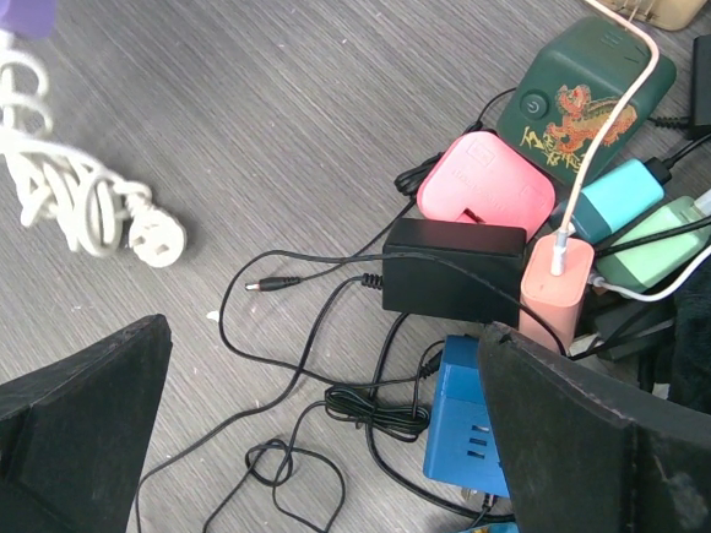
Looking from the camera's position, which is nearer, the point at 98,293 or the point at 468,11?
the point at 468,11

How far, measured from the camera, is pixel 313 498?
32.0 cm

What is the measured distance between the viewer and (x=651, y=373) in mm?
278

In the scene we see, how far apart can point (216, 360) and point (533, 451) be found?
262 mm

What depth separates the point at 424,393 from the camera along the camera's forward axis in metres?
0.312

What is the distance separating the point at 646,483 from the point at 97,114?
400 millimetres

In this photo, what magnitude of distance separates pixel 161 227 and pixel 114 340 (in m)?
0.248

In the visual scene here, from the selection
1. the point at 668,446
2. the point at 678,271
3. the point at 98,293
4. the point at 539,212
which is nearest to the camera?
the point at 668,446

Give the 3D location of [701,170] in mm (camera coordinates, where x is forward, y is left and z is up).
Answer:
(297, -190, 52)

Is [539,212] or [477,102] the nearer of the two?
[539,212]

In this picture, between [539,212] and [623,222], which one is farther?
[539,212]

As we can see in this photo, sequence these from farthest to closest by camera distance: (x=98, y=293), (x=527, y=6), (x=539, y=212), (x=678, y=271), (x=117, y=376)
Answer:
(x=98, y=293)
(x=527, y=6)
(x=539, y=212)
(x=678, y=271)
(x=117, y=376)

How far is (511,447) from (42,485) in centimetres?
9.6

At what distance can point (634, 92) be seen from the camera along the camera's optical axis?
232 millimetres

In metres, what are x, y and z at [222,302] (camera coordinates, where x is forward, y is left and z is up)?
(0.342, 0.087, -0.023)

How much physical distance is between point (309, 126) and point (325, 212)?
0.058 m

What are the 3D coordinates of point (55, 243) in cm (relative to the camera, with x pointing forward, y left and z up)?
(37.0, 21.5, 1.7)

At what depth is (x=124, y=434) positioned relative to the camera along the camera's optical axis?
0.115 meters

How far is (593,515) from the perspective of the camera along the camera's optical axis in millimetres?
87

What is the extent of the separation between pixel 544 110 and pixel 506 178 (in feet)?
0.138

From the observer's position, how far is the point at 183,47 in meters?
0.364

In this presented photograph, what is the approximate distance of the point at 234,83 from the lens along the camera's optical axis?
1.163 feet

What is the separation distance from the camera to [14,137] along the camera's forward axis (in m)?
0.304
